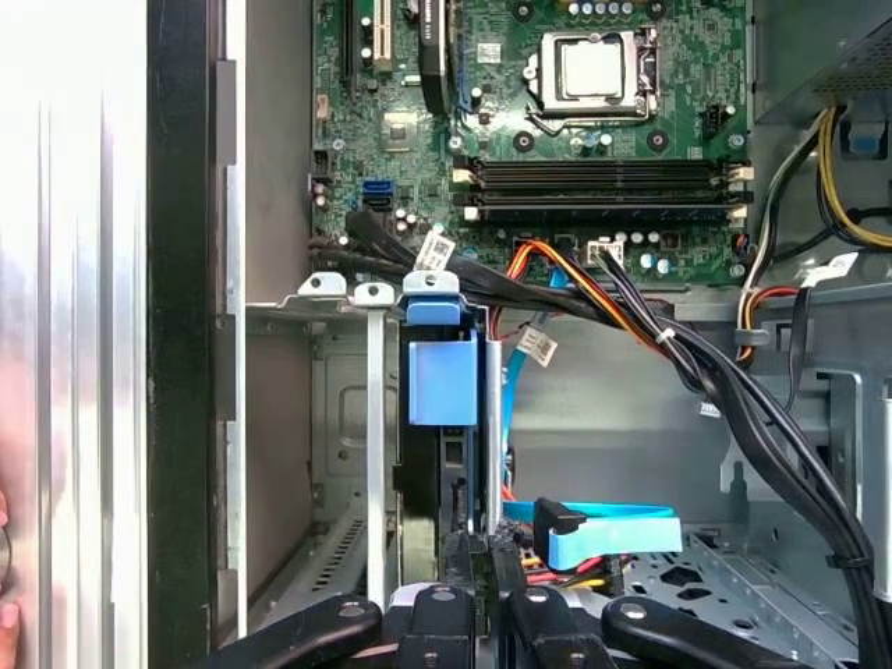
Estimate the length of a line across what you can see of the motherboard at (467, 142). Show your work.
Physical size ≈ 24.2 cm
Edges: (315, 142), (746, 142)
Size in the image = 746 - 315 = 431 px
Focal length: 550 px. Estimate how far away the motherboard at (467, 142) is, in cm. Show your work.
Distance from the camera = focal length · physical size / size in the image = 550 · 24.2 / 431 = 30.9 cm
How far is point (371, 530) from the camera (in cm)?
17.7
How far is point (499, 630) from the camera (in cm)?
11.7
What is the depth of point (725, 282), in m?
0.307
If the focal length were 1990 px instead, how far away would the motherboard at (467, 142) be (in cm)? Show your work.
Distance from the camera = focal length · physical size / size in the image = 1990 · 24.2 / 431 = 111.7 cm
